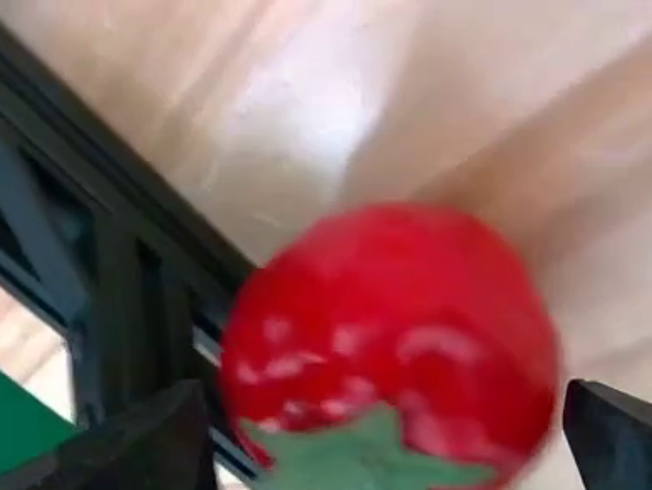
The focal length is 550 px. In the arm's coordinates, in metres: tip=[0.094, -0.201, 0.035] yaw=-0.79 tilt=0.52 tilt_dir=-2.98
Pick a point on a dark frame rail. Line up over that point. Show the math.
Dark frame rail: pixel (67, 252)
Going straight down, the gripper lands at: (388, 402)
Gap right in the image ≈ -0.084 m
Gap up in the image ≈ 0.009 m
Image right, in the arm's axes = (cos(yaw), sin(yaw)) = (cos(-0.79), sin(-0.79)) = (0.704, -0.710)
Image up, in the arm's axes = (-sin(yaw), cos(yaw)) = (0.710, 0.704)
Move = gap right × image right + gap up × image up = -0.084 × (0.704, -0.710) + 0.009 × (0.710, 0.704) = (-0.053, 0.066) m
Target = tip + move = (0.094, -0.201) + (-0.053, 0.066) = (0.041, -0.135) m
Distance to move = √((-0.053)² + 0.066²) = 0.085 m
Already lined up (within 0.02 m)? 0.085 ≥ 0.02, so no
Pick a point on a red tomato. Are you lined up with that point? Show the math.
Red tomato: pixel (384, 359)
Going straight down, the gripper lands at: (388, 402)
Gap right in the image ≈ 0.000 m
Gap up in the image ≈ 0.023 m
Image right, in the arm's axes = (cos(yaw), sin(yaw)) = (cos(-0.79), sin(-0.79)) = (0.704, -0.710)
Image up, in the arm's axes = (-sin(yaw), cos(yaw)) = (0.710, 0.704)
Move = gap right × image right + gap up × image up = 0.000 × (0.704, -0.710) + 0.023 × (0.710, 0.704) = (0.016, 0.016) m
Target = tip + move = (0.094, -0.201) + (0.016, 0.016) = (0.110, -0.185) m
Distance to move = √(0.016² + 0.016²) = 0.023 m
Lined up (within 0.02 m)? 0.023 ≥ 0.02, so no
